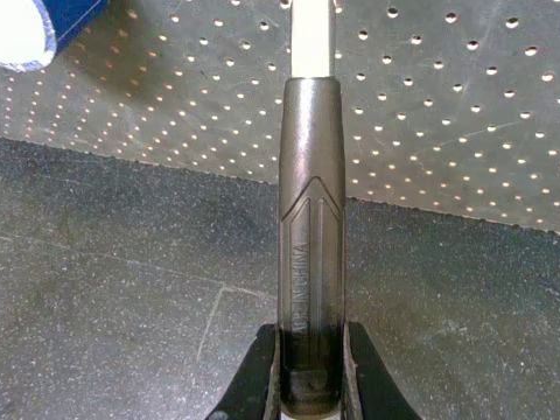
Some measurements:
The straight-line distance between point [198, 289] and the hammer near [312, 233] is 24.3 centimeters.
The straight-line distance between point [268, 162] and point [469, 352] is 20.4 centimeters.
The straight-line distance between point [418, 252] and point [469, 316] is 5.8 centimeters.
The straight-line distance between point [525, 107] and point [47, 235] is 38.3 centimeters.
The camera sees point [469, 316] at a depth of 26.4 centimeters.
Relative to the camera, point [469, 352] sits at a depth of 25.4 centimeters.
